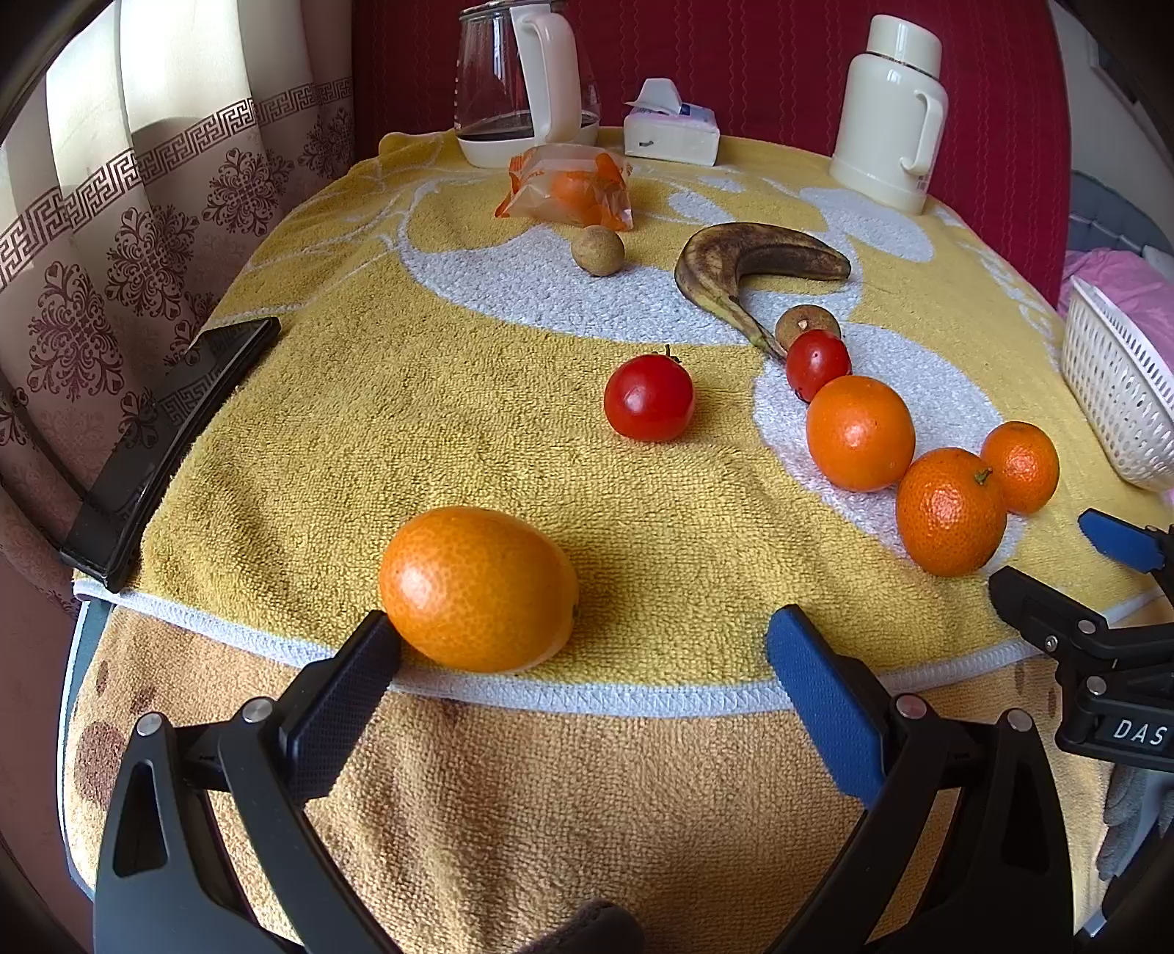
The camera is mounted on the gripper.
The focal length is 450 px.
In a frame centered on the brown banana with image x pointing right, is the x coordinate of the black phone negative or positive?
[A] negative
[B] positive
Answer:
[A] negative
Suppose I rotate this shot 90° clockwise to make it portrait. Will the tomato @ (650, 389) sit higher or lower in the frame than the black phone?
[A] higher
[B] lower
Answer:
[B] lower
